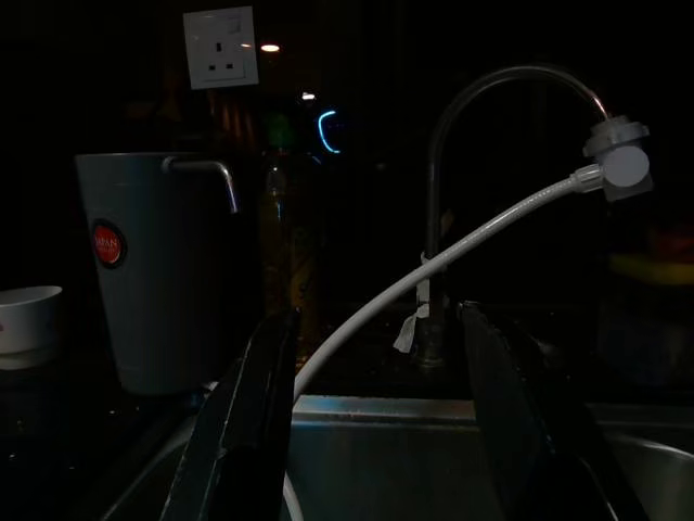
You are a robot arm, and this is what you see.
Which one's nearer, the surface at x=167, y=34 or the surface at x=643, y=477? -> surface at x=643, y=477
What's the z-distance of the faucet near x=435, y=174 from the camera? (in centimetres) -> 44.1
Relative to the camera, is the surface at x=267, y=287 nearer than the surface at x=208, y=166? Yes or no? -> No
the depth at the surface at x=146, y=276? (in centimetres) -> 41.3
Determine whether the surface at x=331, y=435 is positioned at a distance of less than 81 cm from the camera. Yes or no? -> Yes
For this image, determine the depth of the surface at x=620, y=333. (in centimetres) -> 45.6
